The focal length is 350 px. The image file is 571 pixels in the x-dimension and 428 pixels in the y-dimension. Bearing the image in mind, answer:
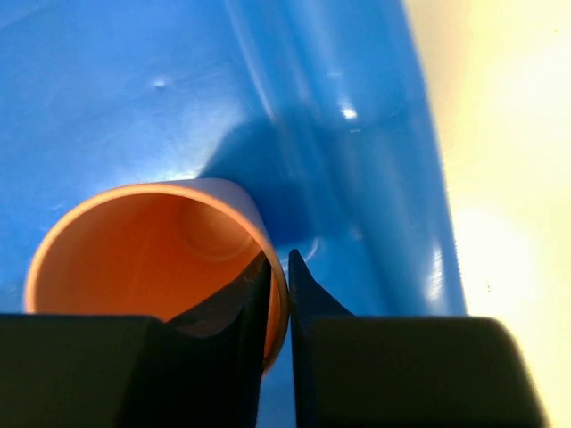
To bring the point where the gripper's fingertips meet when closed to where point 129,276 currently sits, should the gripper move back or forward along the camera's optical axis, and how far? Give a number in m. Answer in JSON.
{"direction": "forward", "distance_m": 0.020}

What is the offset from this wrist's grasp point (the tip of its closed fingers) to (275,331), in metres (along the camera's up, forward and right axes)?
(-0.023, -0.025, -0.001)

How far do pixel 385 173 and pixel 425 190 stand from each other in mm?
30

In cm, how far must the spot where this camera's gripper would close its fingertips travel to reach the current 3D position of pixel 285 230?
9.7

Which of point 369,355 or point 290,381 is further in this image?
point 290,381

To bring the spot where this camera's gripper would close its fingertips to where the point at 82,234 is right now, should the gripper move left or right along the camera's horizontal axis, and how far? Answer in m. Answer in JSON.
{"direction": "left", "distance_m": 0.073}

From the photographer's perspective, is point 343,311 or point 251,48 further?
point 251,48

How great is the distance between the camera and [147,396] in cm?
4.6

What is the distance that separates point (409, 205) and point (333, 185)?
55mm

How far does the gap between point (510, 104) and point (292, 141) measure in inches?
5.64

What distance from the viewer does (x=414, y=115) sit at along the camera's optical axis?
0.225 m

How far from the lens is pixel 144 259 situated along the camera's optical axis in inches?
7.29

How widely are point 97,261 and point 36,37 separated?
17.0 centimetres

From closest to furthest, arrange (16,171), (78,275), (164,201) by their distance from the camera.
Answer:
(78,275)
(164,201)
(16,171)

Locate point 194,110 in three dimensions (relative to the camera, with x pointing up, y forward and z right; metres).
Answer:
(0.066, 0.227, -0.065)

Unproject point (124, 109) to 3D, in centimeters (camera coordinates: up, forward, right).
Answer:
(6.7, 22.8, -11.1)

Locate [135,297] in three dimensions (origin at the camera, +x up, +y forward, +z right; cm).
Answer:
(-4.2, 16.9, -7.7)

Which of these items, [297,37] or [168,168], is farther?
[168,168]

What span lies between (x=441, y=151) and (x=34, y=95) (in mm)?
271

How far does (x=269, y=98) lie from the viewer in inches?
8.81

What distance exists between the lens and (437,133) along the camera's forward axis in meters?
0.229

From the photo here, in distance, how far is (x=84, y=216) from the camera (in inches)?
4.73

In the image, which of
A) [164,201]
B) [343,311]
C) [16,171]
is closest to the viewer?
[343,311]

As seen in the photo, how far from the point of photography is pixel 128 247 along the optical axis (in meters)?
0.170

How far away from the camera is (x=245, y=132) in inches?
9.04

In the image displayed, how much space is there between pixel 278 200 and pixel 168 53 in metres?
0.117

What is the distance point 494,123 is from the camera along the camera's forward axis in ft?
0.745
